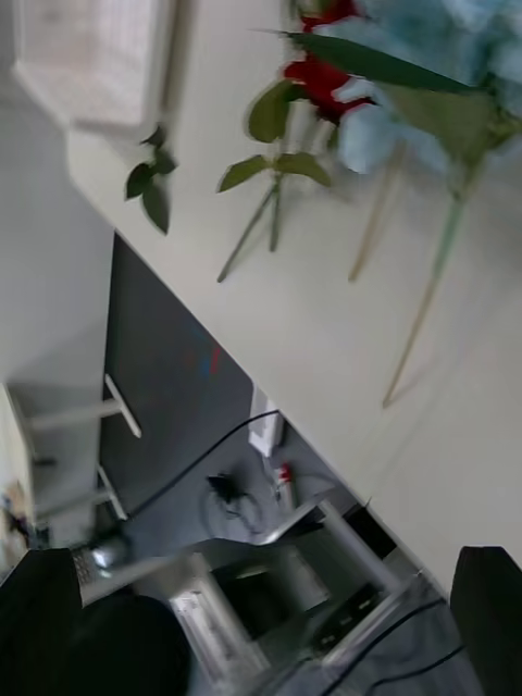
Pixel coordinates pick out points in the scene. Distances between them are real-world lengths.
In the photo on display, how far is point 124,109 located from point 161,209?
0.132 meters

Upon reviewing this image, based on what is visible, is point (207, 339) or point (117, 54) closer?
point (117, 54)

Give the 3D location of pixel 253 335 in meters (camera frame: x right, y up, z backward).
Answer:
(-0.002, 0.016, -0.478)

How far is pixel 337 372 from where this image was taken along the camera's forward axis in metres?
0.388

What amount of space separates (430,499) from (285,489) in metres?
1.397

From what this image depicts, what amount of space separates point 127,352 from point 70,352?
1.334ft

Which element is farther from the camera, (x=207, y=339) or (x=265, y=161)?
(x=207, y=339)

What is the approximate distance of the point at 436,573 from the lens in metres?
0.340

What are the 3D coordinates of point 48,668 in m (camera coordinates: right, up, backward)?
(-0.041, -0.063, -0.084)

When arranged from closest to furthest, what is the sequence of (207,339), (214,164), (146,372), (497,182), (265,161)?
(497,182)
(265,161)
(214,164)
(207,339)
(146,372)

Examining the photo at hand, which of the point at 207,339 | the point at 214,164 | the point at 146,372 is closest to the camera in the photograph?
the point at 214,164

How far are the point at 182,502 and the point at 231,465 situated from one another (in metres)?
0.685

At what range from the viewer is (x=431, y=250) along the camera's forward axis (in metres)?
0.297

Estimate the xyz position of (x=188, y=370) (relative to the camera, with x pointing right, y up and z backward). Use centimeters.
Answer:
(-33.9, -10.6, -217.9)

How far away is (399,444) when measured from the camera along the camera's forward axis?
0.347m

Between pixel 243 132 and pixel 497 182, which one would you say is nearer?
pixel 497 182

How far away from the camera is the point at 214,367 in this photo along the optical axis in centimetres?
198.0

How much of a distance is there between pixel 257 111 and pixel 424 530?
13.58 inches

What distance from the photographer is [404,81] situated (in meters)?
0.161

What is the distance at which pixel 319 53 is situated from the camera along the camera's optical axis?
16.4 centimetres

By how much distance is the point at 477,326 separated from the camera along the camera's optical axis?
281 millimetres

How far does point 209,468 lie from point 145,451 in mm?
870

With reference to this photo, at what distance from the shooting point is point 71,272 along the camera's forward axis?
8.319ft
